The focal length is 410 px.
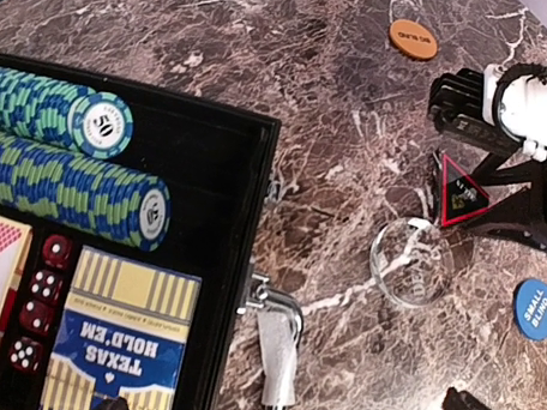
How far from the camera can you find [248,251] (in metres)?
0.210

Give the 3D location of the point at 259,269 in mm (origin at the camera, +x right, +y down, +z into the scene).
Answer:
(-8, 38, 241)

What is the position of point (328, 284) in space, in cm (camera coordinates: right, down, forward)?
(3.3, 4.8, 24.6)

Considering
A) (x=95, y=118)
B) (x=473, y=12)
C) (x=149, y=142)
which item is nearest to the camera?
(x=95, y=118)

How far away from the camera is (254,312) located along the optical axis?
0.757 feet

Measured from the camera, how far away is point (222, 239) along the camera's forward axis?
21.6 cm

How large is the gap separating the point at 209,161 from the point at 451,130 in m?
0.139

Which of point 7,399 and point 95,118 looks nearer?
point 7,399

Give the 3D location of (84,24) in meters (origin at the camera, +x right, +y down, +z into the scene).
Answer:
(-0.150, -0.143, 0.282)

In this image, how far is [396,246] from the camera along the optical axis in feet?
0.870

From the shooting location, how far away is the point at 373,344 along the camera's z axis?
0.778 ft

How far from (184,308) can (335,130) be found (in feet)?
0.543

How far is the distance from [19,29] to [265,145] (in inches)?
9.07

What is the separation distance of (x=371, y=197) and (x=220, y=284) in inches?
4.98

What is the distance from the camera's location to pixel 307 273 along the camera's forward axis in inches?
9.65

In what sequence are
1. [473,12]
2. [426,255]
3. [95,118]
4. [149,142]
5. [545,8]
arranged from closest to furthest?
[95,118] < [149,142] < [426,255] < [473,12] < [545,8]

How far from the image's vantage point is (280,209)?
258 mm

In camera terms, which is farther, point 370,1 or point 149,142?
point 370,1

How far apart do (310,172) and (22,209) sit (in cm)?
18.0

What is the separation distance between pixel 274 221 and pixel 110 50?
0.176m

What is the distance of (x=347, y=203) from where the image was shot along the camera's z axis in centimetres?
27.0

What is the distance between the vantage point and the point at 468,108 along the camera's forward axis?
18.4cm

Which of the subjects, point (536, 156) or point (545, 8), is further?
point (545, 8)
